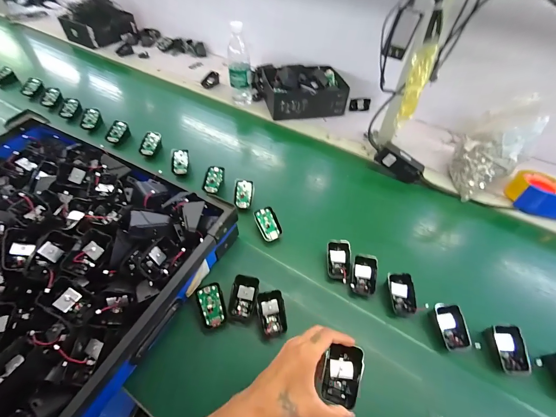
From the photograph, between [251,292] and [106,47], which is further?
[106,47]

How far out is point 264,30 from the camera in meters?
1.016

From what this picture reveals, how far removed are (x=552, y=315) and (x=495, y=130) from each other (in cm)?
48.3

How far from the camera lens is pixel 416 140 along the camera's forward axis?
2.661 ft

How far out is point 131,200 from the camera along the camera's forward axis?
0.512m

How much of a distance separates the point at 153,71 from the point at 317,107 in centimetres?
68.4

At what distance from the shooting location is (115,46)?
1.181 metres

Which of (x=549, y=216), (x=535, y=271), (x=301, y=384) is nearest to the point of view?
(x=301, y=384)

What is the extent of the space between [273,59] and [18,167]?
2.926ft

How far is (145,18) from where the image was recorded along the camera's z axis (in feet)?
4.043

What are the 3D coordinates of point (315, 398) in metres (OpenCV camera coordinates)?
(0.040, 0.205, 0.284)

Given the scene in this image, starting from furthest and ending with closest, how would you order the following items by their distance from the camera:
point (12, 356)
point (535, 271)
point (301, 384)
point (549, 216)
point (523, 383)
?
point (535, 271)
point (549, 216)
point (523, 383)
point (12, 356)
point (301, 384)

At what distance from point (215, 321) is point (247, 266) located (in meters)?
0.135

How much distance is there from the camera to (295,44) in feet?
3.320

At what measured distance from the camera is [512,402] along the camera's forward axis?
0.463m

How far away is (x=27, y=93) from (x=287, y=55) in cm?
90.1

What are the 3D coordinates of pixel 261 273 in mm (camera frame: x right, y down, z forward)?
(-33, 132, 531)

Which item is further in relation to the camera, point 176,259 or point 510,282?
point 510,282

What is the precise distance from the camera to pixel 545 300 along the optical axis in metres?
0.663

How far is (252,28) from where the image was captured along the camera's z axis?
1.023m

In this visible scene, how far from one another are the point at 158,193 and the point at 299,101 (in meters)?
0.501

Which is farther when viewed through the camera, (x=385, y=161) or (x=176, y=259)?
(x=385, y=161)

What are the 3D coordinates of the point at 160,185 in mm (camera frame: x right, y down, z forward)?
(-239, -48, 535)
